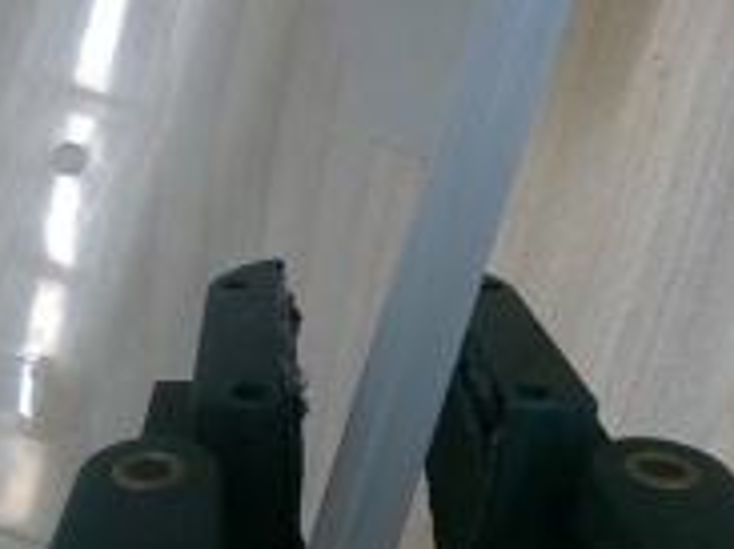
> Which one is more in the foreground, point (126, 222) or point (523, 434)? Tell me briefly.
Point (523, 434), I think.
> depth from camera for point (38, 458)
Measure in mm. Roughly is fine. Tell me briefly.
Close to 160 millimetres.
> In this picture, how far from the camera is point (579, 330)? Measure in mm. Roughly is fine. Tell me briefly.
Maybe 158 millimetres.
> Out of point (679, 494) and point (230, 74), which one is the farther away? Tell me briefly.
That's point (230, 74).
